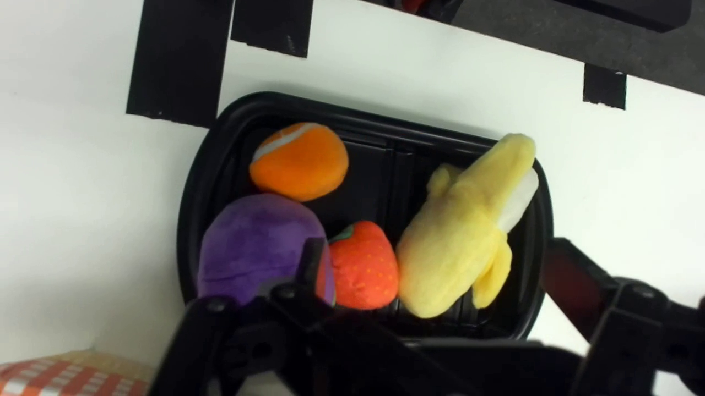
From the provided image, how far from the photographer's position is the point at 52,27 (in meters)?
0.227

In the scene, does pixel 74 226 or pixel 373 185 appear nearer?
pixel 74 226

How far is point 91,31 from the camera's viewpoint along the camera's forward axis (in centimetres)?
23.3

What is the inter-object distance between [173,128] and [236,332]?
180 millimetres

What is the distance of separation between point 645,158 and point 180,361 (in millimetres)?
424

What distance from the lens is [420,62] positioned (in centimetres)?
30.0

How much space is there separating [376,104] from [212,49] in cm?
11.4

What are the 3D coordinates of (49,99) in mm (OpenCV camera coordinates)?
(-171, -56, 227)

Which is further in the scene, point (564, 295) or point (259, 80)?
point (259, 80)

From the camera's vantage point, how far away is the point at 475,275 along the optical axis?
0.807ft

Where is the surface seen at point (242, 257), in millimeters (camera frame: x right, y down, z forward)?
(-51, 26, 185)

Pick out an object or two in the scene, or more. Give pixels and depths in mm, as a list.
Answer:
- red strawberry plush (364, 269): 230 mm
- peeled banana plush (446, 247): 238 mm
- red checkered container (71, 379): 162 mm
- purple plush (259, 241): 188 mm
- black tray (385, 129): 263 mm
- orange plush (299, 164): 221 mm

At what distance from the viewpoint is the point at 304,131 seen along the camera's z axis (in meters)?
0.224

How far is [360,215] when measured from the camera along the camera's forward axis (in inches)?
11.06

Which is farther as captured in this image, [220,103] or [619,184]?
[619,184]

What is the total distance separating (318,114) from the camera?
248 millimetres

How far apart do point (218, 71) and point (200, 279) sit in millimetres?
134

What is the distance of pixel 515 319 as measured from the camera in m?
0.292
